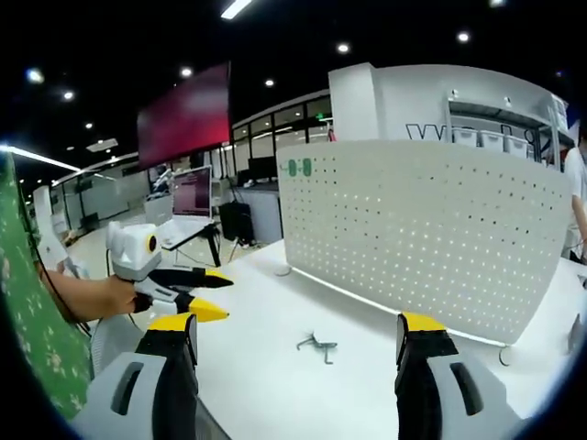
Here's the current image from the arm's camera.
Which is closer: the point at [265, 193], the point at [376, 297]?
The point at [376, 297].

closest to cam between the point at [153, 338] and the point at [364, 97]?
The point at [153, 338].

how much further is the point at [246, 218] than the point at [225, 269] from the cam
6.6 ft.

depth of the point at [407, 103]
6.3 ft.

